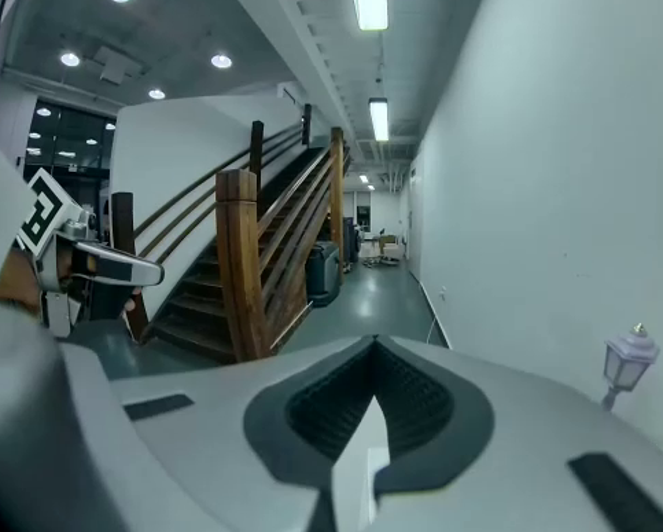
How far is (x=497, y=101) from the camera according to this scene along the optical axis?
1.687 feet

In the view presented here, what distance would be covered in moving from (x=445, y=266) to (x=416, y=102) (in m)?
2.213

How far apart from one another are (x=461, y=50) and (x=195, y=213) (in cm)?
298.7

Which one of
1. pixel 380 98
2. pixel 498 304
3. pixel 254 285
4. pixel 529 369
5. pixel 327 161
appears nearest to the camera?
pixel 529 369

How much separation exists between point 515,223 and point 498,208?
0.476 ft

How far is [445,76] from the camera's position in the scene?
1100mm

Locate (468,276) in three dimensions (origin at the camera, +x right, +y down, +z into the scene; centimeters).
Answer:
(77.3, 8.3, 102.9)

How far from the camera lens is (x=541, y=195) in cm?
38.8

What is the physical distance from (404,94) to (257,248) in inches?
95.93

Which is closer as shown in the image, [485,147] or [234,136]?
[485,147]

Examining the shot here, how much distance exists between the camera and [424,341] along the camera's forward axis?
1.655 m

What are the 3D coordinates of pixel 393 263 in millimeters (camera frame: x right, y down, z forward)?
(1295, -41, 4279)

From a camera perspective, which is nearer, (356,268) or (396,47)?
(396,47)

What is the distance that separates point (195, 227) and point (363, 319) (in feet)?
7.179

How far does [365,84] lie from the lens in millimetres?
1828

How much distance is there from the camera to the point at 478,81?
62.8 cm

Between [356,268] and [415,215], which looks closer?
[415,215]

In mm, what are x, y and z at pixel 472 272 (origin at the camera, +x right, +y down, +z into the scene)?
(757, 57, 969)

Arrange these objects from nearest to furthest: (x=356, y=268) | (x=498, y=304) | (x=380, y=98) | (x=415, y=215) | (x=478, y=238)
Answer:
(x=498, y=304), (x=478, y=238), (x=380, y=98), (x=415, y=215), (x=356, y=268)

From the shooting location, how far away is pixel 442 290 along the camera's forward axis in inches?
63.33

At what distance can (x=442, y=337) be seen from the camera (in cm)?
156.2

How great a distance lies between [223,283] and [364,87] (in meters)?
2.461

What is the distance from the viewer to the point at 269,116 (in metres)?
3.450
